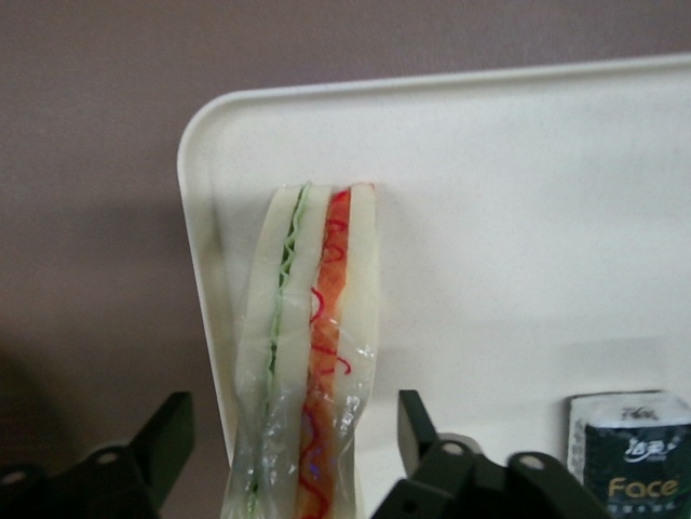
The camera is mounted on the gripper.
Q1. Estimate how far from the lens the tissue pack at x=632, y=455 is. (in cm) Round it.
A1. 20

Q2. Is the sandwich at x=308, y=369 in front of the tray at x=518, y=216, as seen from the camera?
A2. Yes

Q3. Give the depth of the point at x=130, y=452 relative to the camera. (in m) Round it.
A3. 0.11

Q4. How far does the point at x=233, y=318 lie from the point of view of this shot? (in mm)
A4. 219

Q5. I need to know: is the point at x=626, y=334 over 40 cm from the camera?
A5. No

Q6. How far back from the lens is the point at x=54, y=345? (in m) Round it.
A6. 0.23

